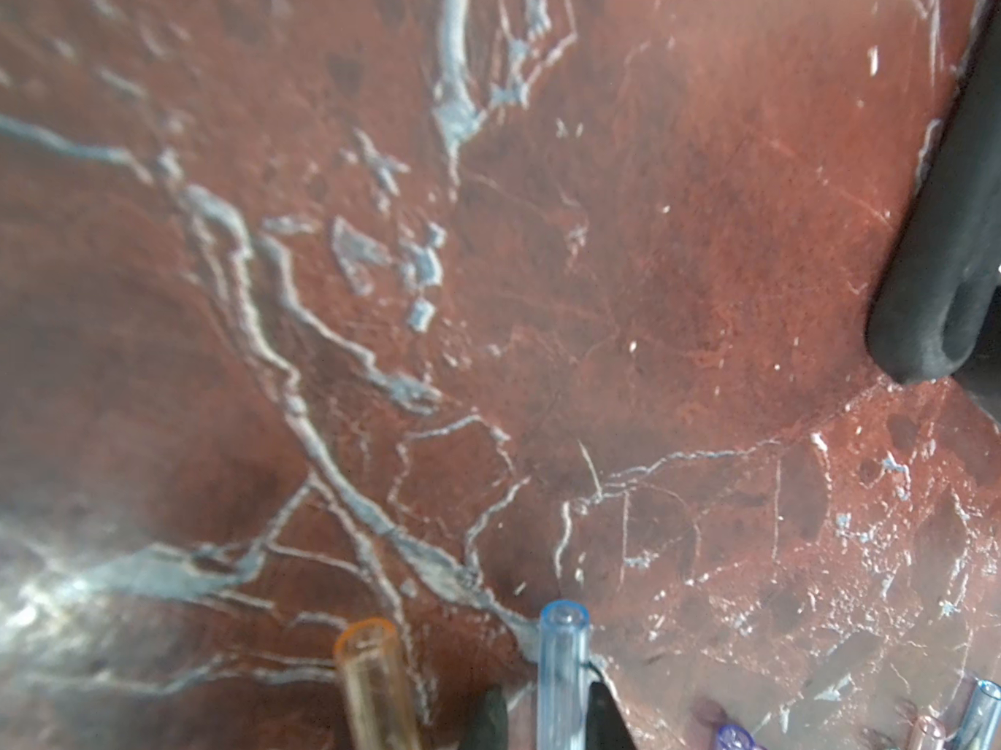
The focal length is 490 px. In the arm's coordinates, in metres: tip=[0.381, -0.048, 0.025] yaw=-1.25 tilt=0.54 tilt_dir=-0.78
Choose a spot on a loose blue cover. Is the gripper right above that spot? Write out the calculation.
Loose blue cover: at (562, 718)
Spot straight below the gripper: (543, 700)
Error right in the image ~ 0.004 m
Error up in the image ~ -0.004 m
Image right, in the arm's axes = (cos(yaw), sin(yaw)) = (cos(-1.25), sin(-1.25)) = (0.315, -0.949)
Image up, in the arm's axes = (-sin(yaw), cos(yaw)) = (0.949, 0.315)
Move = error right * image right + error up * image up = 0.004 * (0.315, -0.949) + (-0.004) * (0.949, 0.315) = (-0.003, -0.005) m
Goal = tip + move = (0.381, -0.048) + (-0.003, -0.005) = (0.378, -0.053) m
Distance to move = sqrt((-0.003)**2 + (-0.005)**2) = 0.006 m
Lined up (within 0.02 m)? 0.006 < 0.02, so yes
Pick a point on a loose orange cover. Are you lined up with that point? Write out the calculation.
Loose orange cover: at (380, 718)
Spot straight below the gripper: (543, 700)
Error right in the image ~ -0.030 m
Error up in the image ~ 0.009 m (as if seen from straight overhead; perspective puts the point's pixel below the landing spot)
Image right, in the arm's axes = (cos(yaw), sin(yaw)) = (cos(-1.25), sin(-1.25)) = (0.315, -0.949)
Image up, in the arm's axes = (-sin(yaw), cos(yaw)) = (0.949, 0.315)
Move = error right * image right + error up * image up = -0.030 * (0.315, -0.949) + 0.009 * (0.949, 0.315) = (-0.001, 0.031) m
Goal = tip + move = (0.381, -0.048) + (-0.001, 0.031) = (0.380, -0.017) m
Distance to move = sqrt((-0.001)**2 + 0.031**2) = 0.031 m
Lined up (within 0.02 m)? 0.031 >= 0.02, so no
